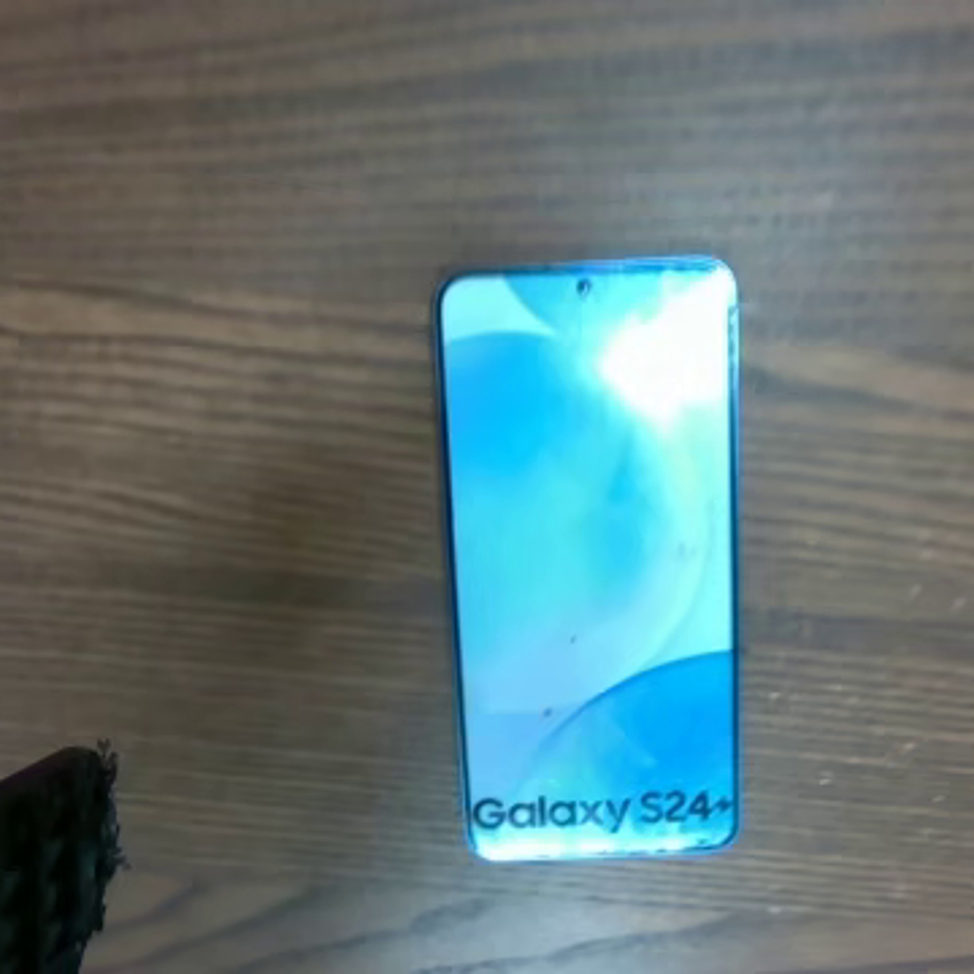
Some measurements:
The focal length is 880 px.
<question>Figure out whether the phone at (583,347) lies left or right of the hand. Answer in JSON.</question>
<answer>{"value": "right"}</answer>
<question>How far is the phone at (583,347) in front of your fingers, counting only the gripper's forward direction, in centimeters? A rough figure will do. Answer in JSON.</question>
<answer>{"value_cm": 14}</answer>
